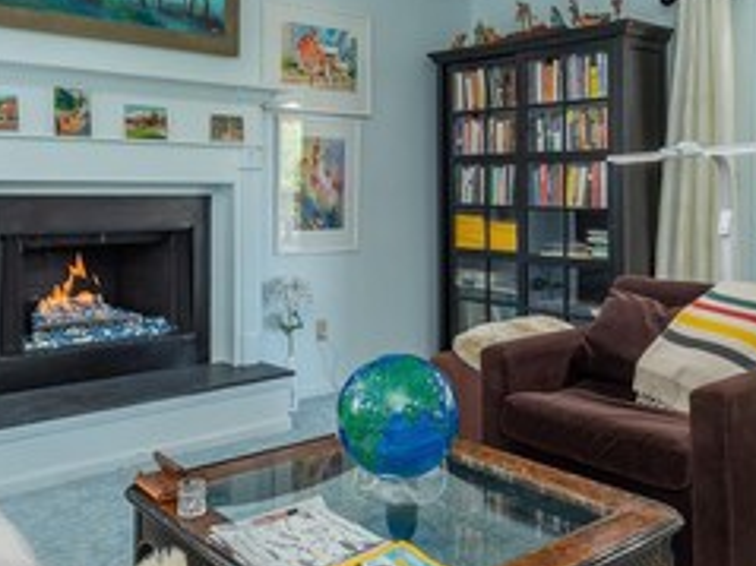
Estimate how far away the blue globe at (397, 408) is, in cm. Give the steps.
Edge pixels: (397, 352), (397, 480)
Actual span ≈ 29.4 cm
Apparent span = 480 - 352 = 128 px
Focal length ≈ 830 px
Distance from the camera = focal length × actual span / apparent span = 830 × 29.4 / 128 = 190.6 cm
